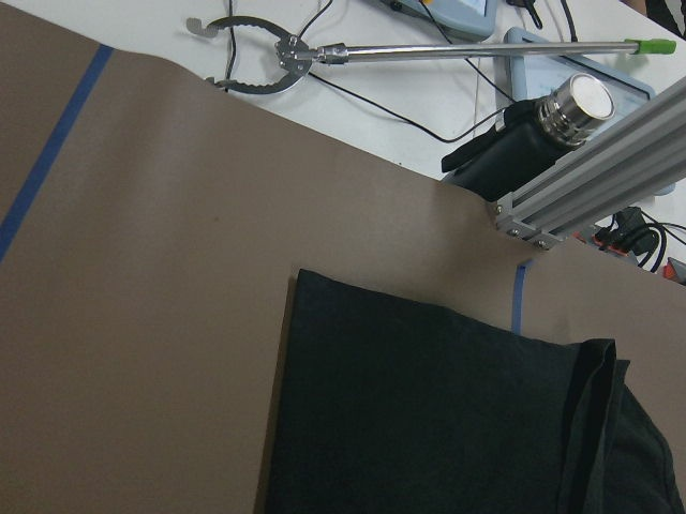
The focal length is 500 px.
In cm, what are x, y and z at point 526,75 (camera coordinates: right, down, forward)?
(26.6, -26.8, 72.2)

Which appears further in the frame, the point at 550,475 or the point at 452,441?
the point at 550,475

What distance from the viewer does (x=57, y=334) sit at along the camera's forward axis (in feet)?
1.01

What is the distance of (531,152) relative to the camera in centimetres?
44.6

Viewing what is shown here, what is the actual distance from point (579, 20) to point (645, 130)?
25.81 inches

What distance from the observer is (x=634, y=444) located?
454 millimetres

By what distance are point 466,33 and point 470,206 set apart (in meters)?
0.36

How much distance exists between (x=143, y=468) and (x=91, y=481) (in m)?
0.03

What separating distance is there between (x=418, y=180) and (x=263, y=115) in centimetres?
15.3

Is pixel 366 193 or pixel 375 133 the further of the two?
pixel 375 133

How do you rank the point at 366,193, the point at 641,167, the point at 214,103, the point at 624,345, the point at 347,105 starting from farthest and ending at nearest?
1. the point at 347,105
2. the point at 624,345
3. the point at 366,193
4. the point at 214,103
5. the point at 641,167

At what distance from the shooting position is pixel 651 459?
45.4 cm

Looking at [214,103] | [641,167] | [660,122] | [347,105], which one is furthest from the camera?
[347,105]

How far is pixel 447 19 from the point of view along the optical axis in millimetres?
695

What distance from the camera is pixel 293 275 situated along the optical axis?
15.21 inches

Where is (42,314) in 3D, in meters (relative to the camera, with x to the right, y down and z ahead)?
(-0.187, 0.034, 0.309)

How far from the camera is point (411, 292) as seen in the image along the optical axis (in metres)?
0.42

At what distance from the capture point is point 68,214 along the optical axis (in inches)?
13.19

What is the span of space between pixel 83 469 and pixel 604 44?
888mm

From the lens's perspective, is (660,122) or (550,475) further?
(550,475)

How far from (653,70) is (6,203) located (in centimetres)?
101.0

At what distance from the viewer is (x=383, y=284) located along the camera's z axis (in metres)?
0.42

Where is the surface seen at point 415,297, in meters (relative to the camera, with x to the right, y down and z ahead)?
(0.061, 0.032, 0.425)
